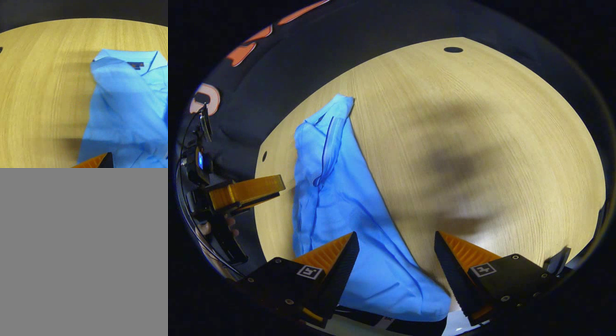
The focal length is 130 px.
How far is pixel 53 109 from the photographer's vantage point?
25.3 cm

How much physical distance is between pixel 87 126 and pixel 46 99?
106mm

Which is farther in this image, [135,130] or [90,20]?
[90,20]

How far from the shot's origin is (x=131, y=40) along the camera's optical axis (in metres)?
0.334

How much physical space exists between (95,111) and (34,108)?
5.15 inches

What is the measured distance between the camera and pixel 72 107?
9.75 inches

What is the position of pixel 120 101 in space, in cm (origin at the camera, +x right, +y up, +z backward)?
(6.4, -3.5, -22.2)

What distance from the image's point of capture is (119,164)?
16.5cm

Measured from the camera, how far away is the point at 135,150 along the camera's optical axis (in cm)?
17.4

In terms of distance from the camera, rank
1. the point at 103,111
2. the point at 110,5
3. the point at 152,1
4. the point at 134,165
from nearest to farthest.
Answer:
the point at 134,165 → the point at 103,111 → the point at 152,1 → the point at 110,5

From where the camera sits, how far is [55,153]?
0.677ft

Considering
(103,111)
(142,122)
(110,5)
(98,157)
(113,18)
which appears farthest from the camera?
(113,18)

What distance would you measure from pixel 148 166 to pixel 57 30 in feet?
1.531

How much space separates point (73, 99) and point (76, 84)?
3.8 centimetres

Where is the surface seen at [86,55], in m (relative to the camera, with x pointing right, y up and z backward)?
(0.001, 0.076, -0.316)

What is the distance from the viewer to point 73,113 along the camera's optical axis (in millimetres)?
241

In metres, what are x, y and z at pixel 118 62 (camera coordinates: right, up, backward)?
(0.065, 0.048, -0.251)

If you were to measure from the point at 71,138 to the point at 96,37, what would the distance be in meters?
0.292

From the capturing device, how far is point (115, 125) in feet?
0.680

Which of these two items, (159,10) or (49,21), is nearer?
(159,10)

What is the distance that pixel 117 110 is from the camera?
0.217 m

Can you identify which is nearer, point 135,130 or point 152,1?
point 135,130
